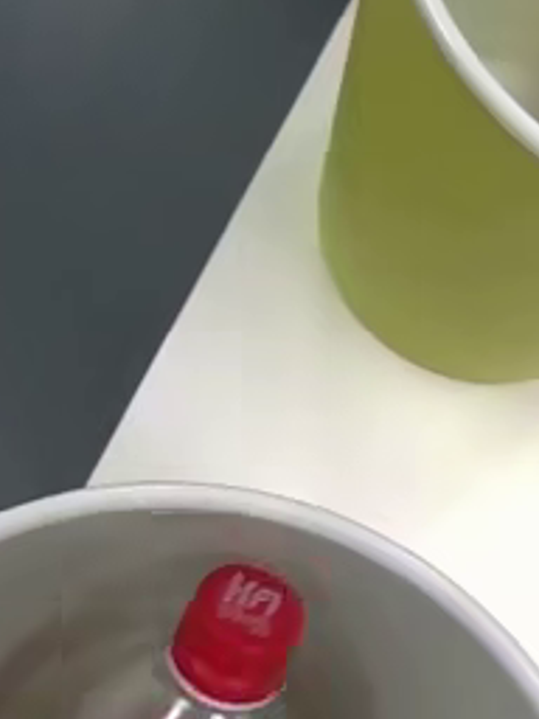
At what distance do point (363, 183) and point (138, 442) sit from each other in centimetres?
15.4

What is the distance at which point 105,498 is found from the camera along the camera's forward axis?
0.796 ft

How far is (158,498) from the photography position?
246mm

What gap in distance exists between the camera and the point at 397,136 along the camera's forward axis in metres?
0.35

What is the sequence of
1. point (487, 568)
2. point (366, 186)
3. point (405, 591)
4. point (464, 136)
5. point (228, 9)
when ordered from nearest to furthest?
point (405, 591) → point (464, 136) → point (366, 186) → point (487, 568) → point (228, 9)

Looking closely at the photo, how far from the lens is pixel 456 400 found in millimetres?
513

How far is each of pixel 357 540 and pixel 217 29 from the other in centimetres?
35.5

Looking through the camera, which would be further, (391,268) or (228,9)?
(228,9)

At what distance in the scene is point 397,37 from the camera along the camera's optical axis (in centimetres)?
31.1

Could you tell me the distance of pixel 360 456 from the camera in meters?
0.50

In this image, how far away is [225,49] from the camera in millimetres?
543

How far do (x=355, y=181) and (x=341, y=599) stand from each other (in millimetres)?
172

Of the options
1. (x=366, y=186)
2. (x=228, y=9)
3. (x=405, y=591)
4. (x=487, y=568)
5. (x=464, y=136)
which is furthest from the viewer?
(x=228, y=9)

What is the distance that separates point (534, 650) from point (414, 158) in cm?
24.4

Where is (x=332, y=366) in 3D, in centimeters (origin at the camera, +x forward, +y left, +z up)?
(51.0, -2.8, -0.4)

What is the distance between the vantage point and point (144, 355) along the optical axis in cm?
49.6

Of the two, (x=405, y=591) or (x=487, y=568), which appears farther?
(x=487, y=568)

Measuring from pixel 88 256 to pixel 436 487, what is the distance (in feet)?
0.62

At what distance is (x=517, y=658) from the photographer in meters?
0.25

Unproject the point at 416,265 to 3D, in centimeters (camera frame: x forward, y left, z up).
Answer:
(40.7, -5.2, 3.2)

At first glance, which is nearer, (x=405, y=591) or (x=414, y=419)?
(x=405, y=591)

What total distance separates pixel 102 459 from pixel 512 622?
7.67 inches

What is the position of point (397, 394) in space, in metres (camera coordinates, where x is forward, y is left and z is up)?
(0.510, -0.058, -0.017)
